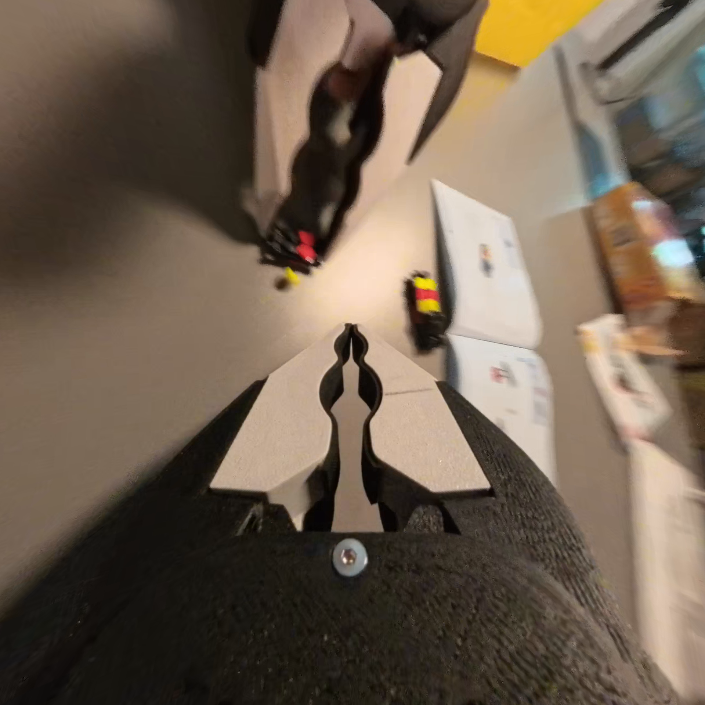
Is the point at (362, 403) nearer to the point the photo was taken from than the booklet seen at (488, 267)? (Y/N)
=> Y.
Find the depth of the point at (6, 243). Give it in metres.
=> About 0.106 m.
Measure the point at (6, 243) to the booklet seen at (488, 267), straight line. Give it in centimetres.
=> About 27.3 cm.
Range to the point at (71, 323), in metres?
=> About 0.110 m.
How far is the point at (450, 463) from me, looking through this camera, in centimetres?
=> About 7.0 cm.
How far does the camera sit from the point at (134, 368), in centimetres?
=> About 11.7 cm.
